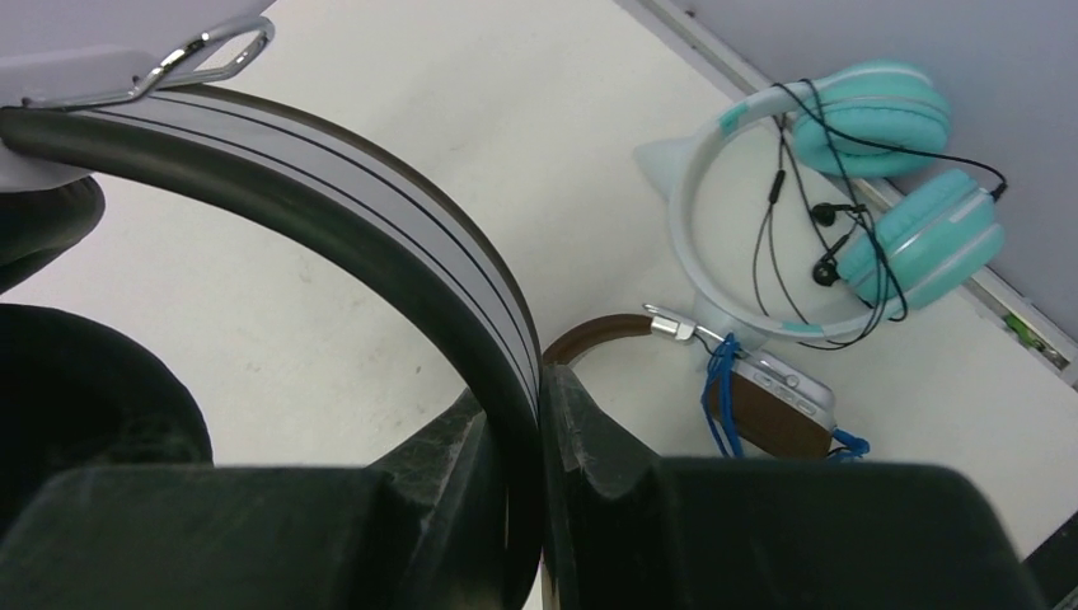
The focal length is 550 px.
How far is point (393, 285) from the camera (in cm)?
8.5
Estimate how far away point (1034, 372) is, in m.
0.34
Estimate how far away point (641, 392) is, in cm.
37.9
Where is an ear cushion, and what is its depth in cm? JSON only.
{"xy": [99, 407], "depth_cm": 15.8}
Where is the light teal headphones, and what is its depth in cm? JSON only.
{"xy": [870, 132], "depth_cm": 33.4}
